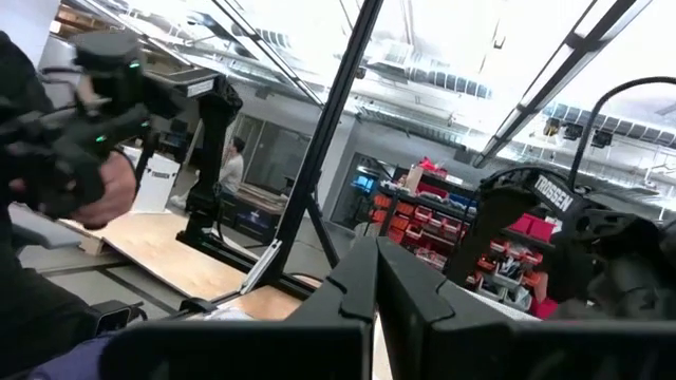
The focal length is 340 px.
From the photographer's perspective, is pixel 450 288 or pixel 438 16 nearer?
pixel 450 288

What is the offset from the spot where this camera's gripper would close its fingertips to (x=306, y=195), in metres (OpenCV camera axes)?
(-0.084, -0.008, 0.668)

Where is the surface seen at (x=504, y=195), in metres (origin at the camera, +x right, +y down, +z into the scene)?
(0.276, 0.008, 0.571)

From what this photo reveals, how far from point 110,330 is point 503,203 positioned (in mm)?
589

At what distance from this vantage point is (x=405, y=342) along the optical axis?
2.78 inches

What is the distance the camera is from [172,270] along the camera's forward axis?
2.29 metres

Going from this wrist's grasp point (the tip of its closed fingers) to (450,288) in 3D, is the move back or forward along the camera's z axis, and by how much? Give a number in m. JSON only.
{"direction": "back", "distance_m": 0.041}

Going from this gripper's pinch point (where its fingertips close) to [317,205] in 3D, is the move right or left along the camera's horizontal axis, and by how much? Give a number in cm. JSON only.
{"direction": "left", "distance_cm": 6.1}

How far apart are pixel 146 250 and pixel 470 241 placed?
240.7cm

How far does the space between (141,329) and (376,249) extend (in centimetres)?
6.4

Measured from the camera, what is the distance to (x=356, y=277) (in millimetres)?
75

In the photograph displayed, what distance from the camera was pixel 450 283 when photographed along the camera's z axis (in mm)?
71

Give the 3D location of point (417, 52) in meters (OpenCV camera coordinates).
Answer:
(0.809, -1.436, 3.526)

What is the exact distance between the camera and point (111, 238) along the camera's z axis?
7.765 ft

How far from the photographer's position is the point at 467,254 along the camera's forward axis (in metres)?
0.66

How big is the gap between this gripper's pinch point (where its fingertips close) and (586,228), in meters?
0.35

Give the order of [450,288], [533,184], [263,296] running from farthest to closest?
[263,296] → [533,184] → [450,288]

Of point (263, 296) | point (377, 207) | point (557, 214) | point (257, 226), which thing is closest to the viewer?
point (557, 214)

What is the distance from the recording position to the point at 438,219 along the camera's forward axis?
2.21m

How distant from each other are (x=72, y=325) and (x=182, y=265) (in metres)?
2.23

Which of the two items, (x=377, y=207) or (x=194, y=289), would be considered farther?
(x=377, y=207)

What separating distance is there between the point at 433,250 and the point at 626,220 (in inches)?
77.13

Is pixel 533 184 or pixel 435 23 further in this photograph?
pixel 435 23

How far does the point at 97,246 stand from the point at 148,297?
0.57m

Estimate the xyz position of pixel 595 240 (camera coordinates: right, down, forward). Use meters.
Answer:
(0.253, 0.049, 0.336)

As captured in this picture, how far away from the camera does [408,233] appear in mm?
2293

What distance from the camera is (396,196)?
2.49 m
